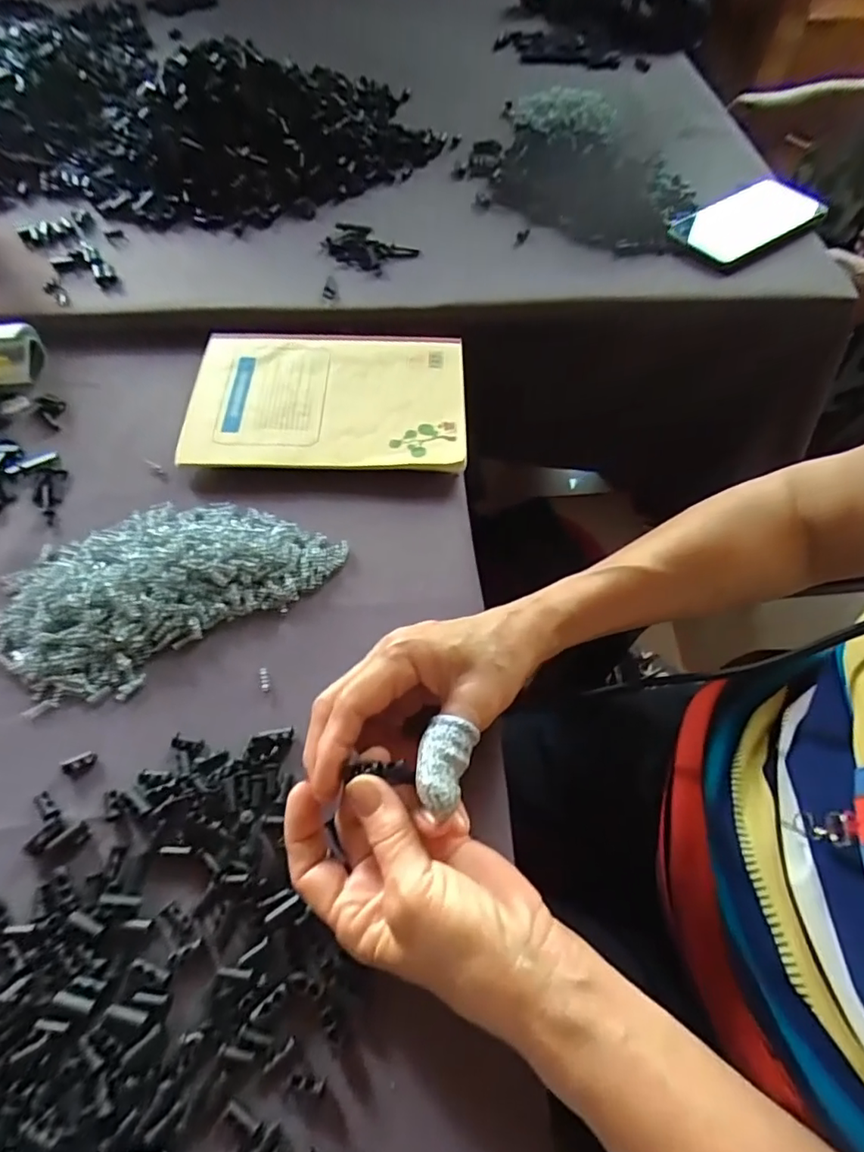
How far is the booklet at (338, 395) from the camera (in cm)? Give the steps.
Edges: (188, 402), (466, 407)
Actual size ≈ 21.3 cm
Apparent size = √((466 - 188)² + (407 - 402)²) = 278 px
Focal length ≈ 560 px
Depth = focal length · actual size / apparent size = 560 · 21.3 / 278 = 42.9 cm
